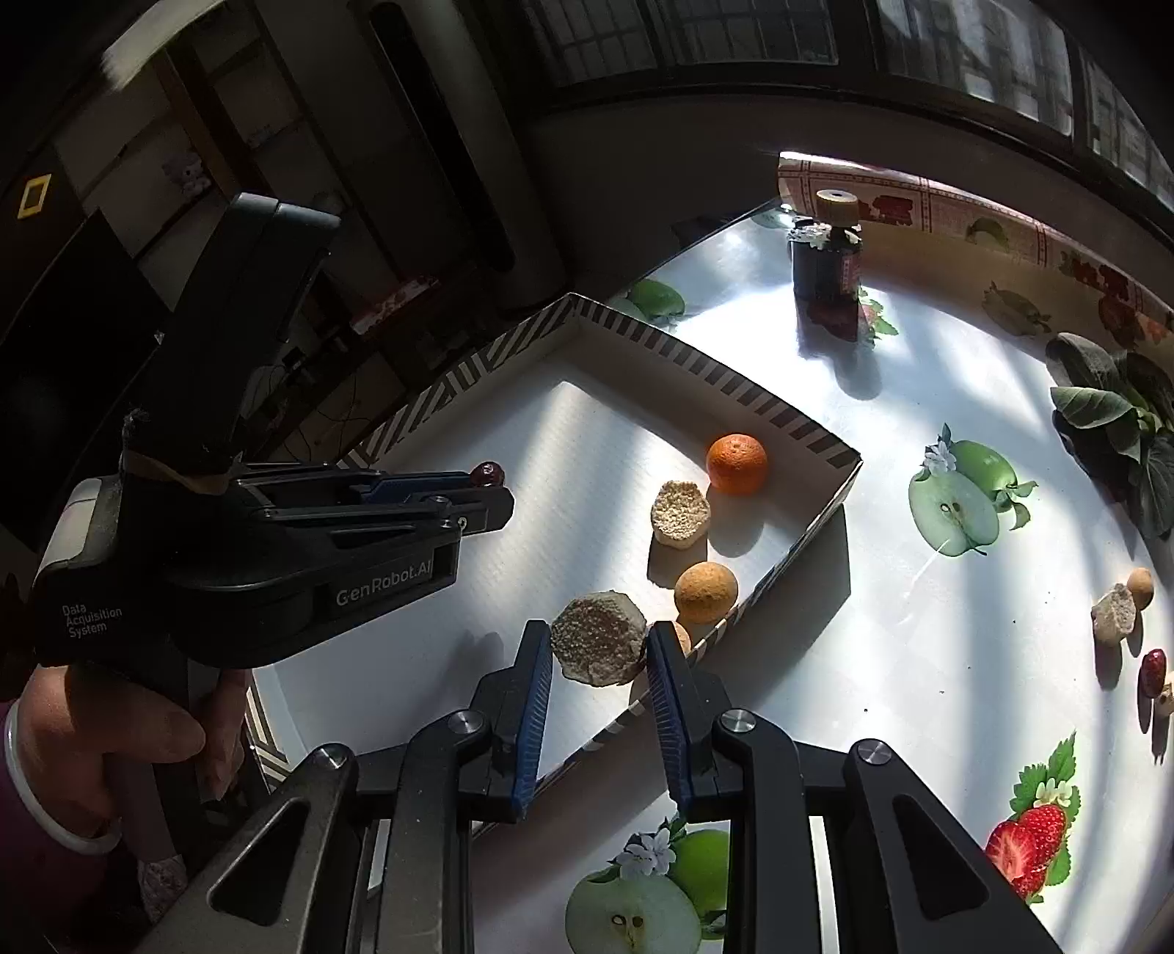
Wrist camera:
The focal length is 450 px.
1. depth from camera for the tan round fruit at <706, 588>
about 178 mm
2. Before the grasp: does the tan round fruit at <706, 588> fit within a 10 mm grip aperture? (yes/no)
no
